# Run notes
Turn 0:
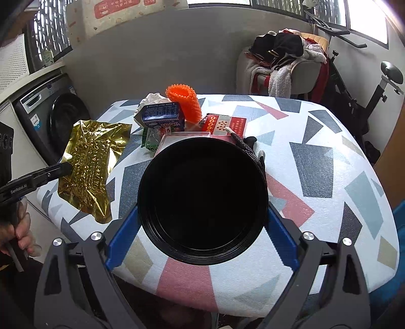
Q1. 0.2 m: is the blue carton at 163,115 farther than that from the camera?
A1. Yes

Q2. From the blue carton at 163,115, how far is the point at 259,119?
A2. ~0.242 m

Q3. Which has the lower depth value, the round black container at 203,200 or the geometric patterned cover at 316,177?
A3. The round black container

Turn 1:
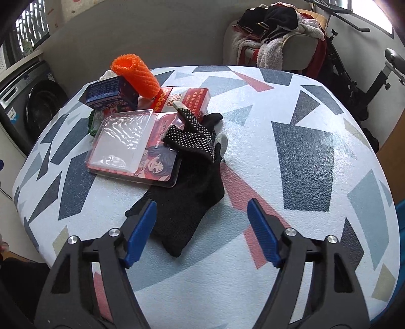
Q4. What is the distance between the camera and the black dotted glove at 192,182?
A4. ~0.153 m

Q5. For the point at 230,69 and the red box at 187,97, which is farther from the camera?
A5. The point at 230,69

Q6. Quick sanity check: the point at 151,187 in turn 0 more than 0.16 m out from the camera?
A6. No

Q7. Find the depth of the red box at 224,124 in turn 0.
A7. ~0.320 m

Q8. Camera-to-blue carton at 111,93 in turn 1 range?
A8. ~0.209 m

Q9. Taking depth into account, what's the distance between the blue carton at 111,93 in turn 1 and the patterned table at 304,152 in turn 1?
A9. ~0.309 m

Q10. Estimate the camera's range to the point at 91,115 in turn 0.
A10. ~1.055 m

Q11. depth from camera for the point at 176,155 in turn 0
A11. ~0.123 m

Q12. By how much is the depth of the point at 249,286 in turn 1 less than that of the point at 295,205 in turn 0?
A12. 0.103 m

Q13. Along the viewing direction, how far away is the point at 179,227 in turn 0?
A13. ~0.115 m

